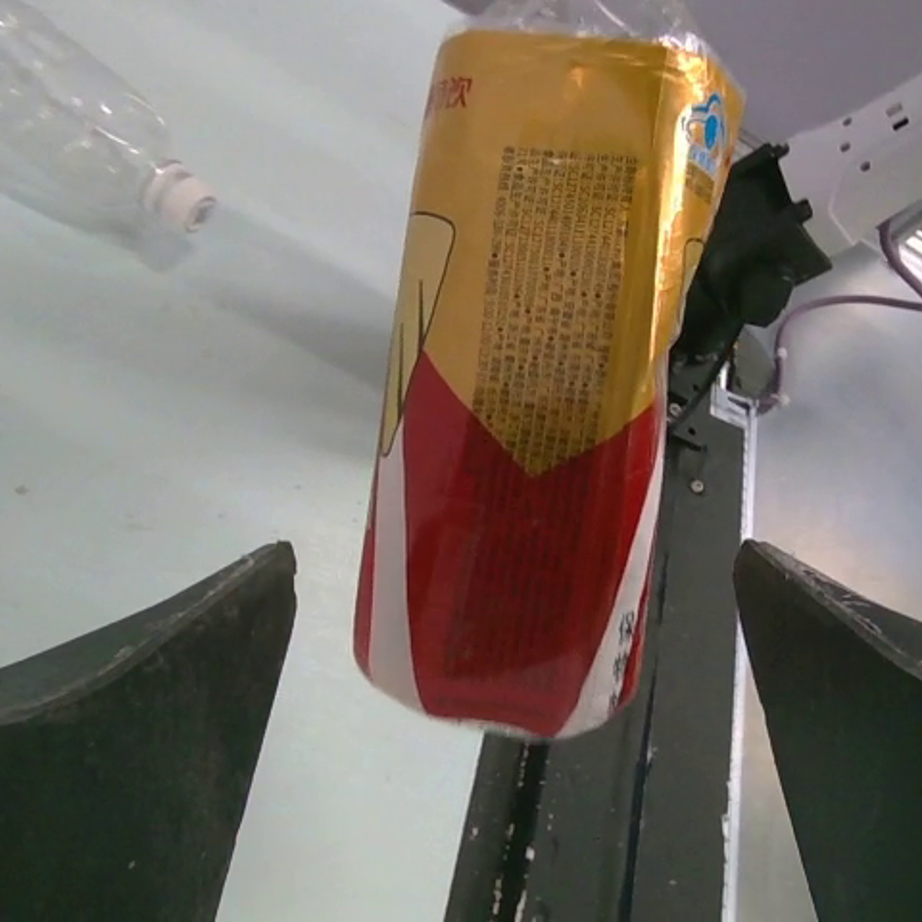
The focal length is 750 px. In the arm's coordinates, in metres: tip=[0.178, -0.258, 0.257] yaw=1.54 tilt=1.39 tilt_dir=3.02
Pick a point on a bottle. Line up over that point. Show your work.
Bottle: at (24, 104)
Where the gripper would land: (514, 555)
Gap right in the picture ≈ -0.194 m
Gap up in the picture ≈ 0.312 m
Picture right, in the arm's axes = (cos(yaw), sin(yaw)) = (cos(1.54), sin(1.54)) = (0.031, 1.000)
Picture up, in the arm's axes = (-sin(yaw), cos(yaw)) = (-1.000, 0.031)
Move = gap right * picture right + gap up * picture up = -0.194 * (0.031, 1.000) + 0.312 * (-1.000, 0.031) = (-0.318, -0.184) m
New position = tip + move = (0.178, -0.258) + (-0.318, -0.184) = (-0.140, -0.442) m
Distance to move = sqrt((-0.318)^2 + (-0.184)^2) = 0.367 m
Lined up before the move (within 0.02 m)? 0.367 >= 0.02, so no
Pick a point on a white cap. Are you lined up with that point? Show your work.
White cap: at (177, 196)
Where the gripper would land: (514, 555)
Gap right in the picture ≈ -0.106 m
Gap up in the picture ≈ 0.256 m
Picture right, in the arm's axes = (cos(yaw), sin(yaw)) = (cos(1.54), sin(1.54)) = (0.031, 1.000)
Picture up, in the arm's axes = (-sin(yaw), cos(yaw)) = (-1.000, 0.031)
Move = gap right * picture right + gap up * picture up = -0.106 * (0.031, 1.000) + 0.256 * (-1.000, 0.031) = (-0.259, -0.098) m
New position = tip + move = (0.178, -0.258) + (-0.259, -0.098) = (-0.081, -0.356) m
Distance to move = sqrt((-0.259)^2 + (-0.098)^2) = 0.277 m
Lined up (within 0.02 m)? 0.277 >= 0.02, so no
